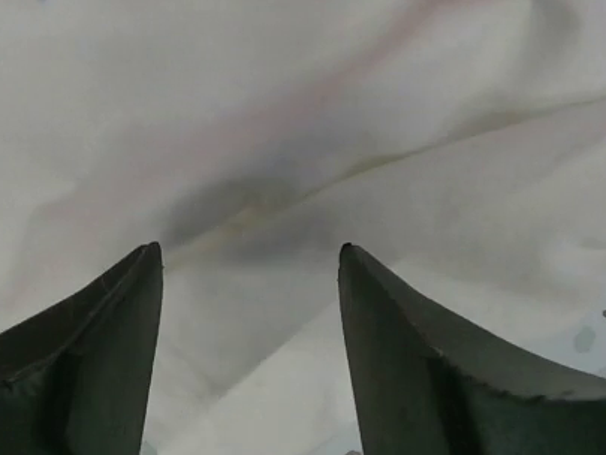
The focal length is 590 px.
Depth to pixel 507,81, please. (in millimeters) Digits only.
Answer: 162
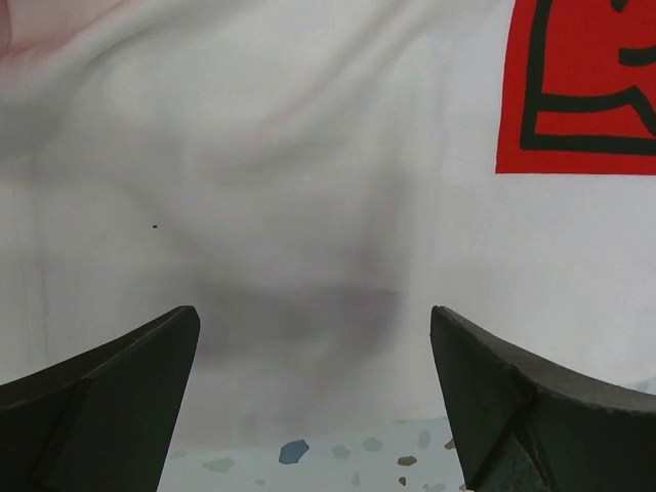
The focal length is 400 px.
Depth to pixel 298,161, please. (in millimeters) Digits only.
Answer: 160
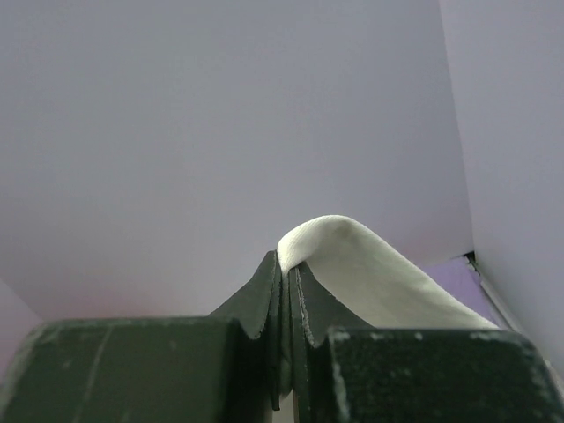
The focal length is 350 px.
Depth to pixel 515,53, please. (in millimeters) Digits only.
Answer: 447
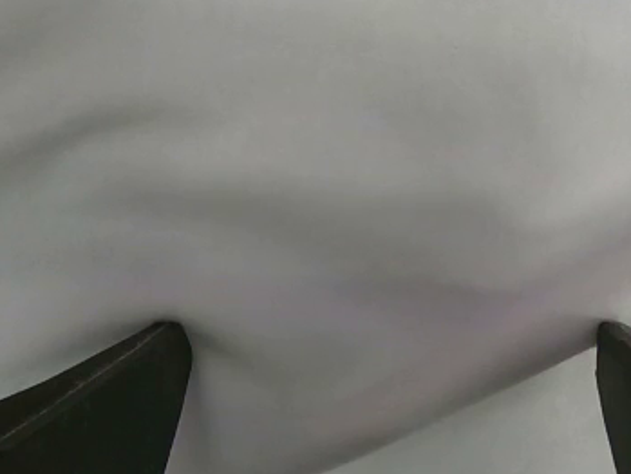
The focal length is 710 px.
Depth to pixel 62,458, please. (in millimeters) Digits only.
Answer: 103
